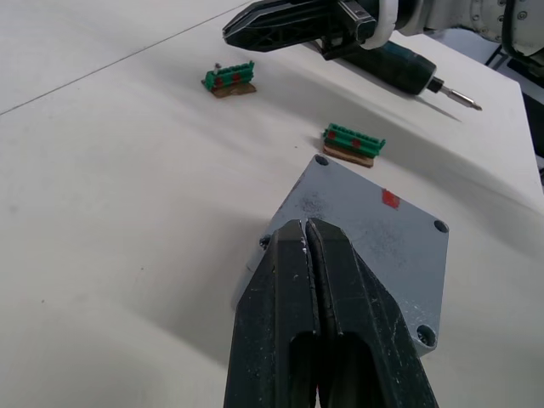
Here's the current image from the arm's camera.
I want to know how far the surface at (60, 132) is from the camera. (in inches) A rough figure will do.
8 in
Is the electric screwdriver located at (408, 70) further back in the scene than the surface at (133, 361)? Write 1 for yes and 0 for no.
1
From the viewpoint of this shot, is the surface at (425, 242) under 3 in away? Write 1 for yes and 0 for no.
0
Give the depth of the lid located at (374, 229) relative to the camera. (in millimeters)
150 mm
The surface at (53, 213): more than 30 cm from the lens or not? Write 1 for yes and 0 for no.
0
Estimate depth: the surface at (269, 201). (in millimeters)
213 mm
